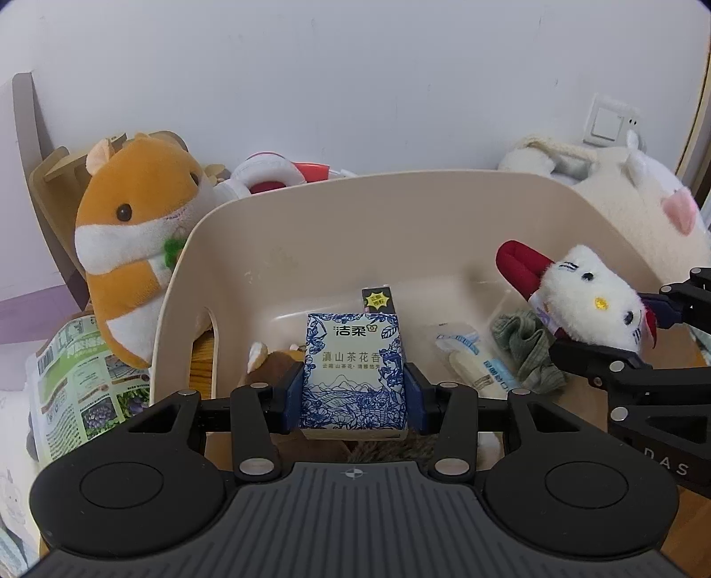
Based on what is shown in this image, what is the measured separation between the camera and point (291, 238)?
0.24m

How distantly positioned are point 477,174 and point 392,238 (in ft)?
0.28

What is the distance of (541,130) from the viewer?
392 millimetres

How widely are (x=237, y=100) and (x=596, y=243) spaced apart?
0.39 m

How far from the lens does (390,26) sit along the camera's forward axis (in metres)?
0.28

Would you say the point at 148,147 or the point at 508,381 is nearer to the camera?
the point at 148,147

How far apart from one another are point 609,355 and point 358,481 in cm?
12.5

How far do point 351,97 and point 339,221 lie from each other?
0.20 meters

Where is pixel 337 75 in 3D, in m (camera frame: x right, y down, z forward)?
(-0.020, -0.242, 0.316)

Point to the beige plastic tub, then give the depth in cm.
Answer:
(445, 187), 23.8 cm

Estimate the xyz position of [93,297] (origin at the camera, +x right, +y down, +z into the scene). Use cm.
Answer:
(-19.0, 0.5, 18.5)

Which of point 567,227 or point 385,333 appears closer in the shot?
point 385,333

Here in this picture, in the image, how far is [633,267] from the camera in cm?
17.6

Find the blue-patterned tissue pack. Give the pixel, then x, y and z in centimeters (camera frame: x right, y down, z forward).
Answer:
(353,374), at (0.0, 3.6, 13.9)

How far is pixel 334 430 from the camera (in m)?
0.12

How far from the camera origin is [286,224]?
9.14 inches

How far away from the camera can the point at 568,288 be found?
0.14 meters

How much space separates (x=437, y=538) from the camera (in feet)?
0.13

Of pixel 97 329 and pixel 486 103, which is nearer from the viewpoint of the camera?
pixel 97 329
